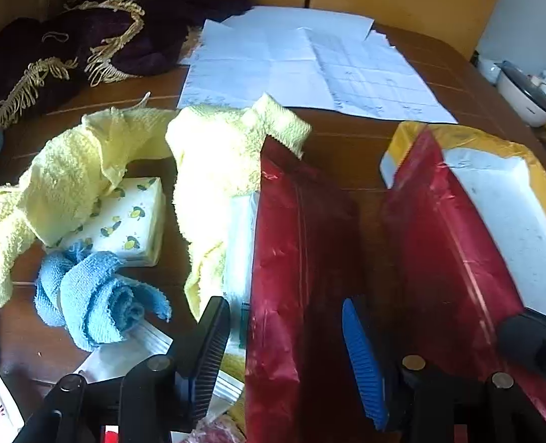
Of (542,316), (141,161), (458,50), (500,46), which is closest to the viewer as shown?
(542,316)

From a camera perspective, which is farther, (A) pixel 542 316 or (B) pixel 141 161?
(B) pixel 141 161

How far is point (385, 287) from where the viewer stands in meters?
0.18

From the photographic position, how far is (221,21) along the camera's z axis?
38.7 cm

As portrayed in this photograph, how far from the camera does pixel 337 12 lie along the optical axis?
0.46 m

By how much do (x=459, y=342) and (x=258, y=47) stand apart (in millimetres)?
371

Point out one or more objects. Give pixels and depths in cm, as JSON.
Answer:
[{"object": "dark fringed cloth", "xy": [120, 30], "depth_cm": 26.0}, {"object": "white pot", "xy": [525, 93], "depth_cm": 73.4}]

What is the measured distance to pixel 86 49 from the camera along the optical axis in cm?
26.0

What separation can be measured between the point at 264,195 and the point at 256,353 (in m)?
0.07

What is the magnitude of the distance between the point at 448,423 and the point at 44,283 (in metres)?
0.18

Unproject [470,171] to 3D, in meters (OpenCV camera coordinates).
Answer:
(0.182, -0.047, 0.244)

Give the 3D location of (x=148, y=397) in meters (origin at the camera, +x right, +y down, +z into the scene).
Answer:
(-0.031, 0.043, 0.063)

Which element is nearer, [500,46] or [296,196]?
[296,196]

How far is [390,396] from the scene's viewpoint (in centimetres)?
6.6

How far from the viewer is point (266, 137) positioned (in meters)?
0.16

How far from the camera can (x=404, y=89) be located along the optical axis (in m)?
0.33

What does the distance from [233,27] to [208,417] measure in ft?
1.47

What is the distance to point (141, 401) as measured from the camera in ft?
0.20
